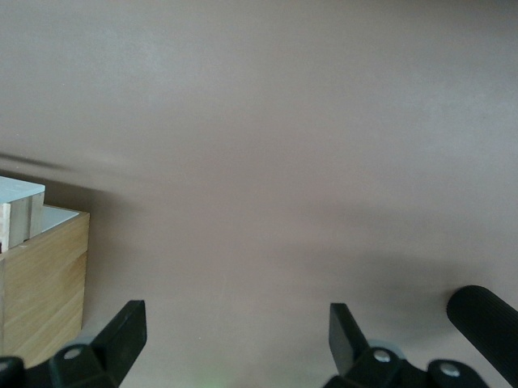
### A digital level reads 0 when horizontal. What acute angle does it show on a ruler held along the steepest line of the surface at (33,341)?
approximately 88°

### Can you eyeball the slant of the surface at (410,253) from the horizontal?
approximately 0°

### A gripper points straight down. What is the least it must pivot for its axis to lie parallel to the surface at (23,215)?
approximately 2°

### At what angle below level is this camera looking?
approximately 77°

